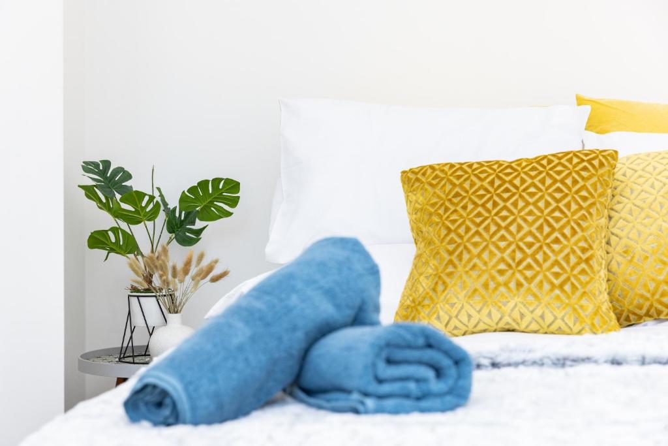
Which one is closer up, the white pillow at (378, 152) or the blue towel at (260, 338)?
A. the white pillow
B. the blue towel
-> B. the blue towel
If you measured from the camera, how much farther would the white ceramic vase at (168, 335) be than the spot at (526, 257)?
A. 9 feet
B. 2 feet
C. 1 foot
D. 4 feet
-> B. 2 feet
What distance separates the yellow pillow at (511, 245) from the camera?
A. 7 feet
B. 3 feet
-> A. 7 feet
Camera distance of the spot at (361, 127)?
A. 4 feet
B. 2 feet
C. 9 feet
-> C. 9 feet
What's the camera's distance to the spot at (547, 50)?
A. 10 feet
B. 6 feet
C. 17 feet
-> A. 10 feet
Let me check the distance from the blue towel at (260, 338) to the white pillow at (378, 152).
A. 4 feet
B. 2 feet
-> A. 4 feet
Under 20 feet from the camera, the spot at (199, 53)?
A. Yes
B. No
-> A. Yes
